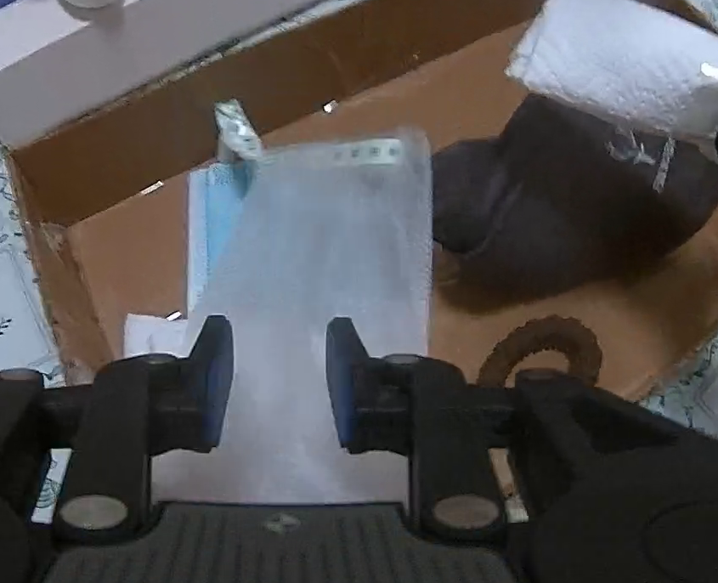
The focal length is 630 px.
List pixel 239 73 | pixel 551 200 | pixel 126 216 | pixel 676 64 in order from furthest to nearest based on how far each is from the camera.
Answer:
1. pixel 126 216
2. pixel 239 73
3. pixel 551 200
4. pixel 676 64

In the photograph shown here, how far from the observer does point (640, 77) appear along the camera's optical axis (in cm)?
17.3

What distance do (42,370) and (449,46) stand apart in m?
0.272

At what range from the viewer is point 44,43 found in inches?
11.14

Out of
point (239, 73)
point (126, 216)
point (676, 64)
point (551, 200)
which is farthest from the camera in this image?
point (126, 216)

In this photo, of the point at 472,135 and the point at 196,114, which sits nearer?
the point at 196,114

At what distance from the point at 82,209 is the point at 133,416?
0.236 metres

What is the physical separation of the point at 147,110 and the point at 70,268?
3.11 inches

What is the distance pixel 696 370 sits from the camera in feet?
0.848

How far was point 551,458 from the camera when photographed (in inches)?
3.01

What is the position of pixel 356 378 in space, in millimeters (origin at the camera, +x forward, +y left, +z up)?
(110, 0, -15)

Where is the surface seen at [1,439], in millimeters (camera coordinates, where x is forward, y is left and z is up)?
(69, 44, -21)

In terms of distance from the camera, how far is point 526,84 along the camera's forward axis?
186mm

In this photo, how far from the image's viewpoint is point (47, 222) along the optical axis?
0.256 meters

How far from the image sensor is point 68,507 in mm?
62

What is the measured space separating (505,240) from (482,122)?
111mm

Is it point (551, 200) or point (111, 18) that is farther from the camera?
point (111, 18)

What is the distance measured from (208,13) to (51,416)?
0.990ft

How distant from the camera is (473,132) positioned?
1.047ft

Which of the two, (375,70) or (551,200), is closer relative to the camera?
(551,200)

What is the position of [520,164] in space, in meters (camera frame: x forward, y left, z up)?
(0.232, -0.062, 0.046)

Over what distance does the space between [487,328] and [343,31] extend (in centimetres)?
15.5

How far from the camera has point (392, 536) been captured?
0.206ft
